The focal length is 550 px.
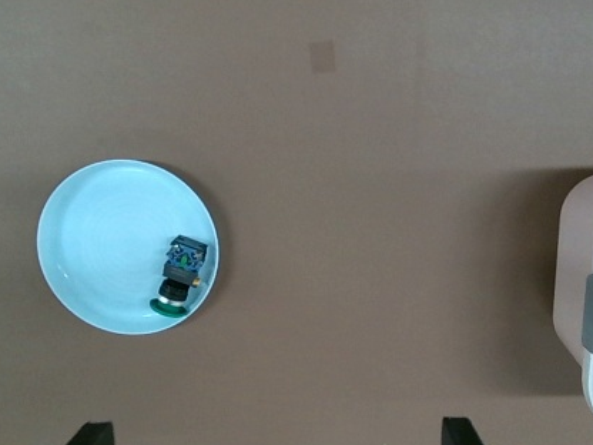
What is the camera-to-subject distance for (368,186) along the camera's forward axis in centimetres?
56.6

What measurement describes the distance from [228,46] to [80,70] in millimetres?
149

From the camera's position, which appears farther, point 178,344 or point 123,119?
point 178,344

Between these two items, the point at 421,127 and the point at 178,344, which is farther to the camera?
the point at 178,344

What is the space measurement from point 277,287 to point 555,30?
380 mm

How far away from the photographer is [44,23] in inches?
21.35

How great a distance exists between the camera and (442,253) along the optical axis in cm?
57.8

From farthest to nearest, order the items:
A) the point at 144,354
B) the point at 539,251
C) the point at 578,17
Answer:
the point at 144,354, the point at 539,251, the point at 578,17

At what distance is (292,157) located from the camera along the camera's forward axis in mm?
562

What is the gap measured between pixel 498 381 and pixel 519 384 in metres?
0.03

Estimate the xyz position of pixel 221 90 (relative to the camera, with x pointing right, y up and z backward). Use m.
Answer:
(-0.074, 0.131, -0.550)

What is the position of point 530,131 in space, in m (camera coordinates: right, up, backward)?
(0.237, 0.092, -0.548)

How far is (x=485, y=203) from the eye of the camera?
0.56 metres

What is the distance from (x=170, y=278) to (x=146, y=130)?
0.498 feet

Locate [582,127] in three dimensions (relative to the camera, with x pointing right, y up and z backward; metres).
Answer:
(0.289, 0.096, -0.545)

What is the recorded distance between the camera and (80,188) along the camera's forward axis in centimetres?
57.2

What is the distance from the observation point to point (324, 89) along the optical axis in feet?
1.79

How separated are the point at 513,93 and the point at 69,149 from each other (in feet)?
1.48

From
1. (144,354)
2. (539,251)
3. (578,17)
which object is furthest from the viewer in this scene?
(144,354)

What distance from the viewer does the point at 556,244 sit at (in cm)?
57.1

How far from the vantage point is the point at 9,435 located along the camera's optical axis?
639 mm

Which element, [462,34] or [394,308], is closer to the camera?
[462,34]

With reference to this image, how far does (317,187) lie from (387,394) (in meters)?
0.25
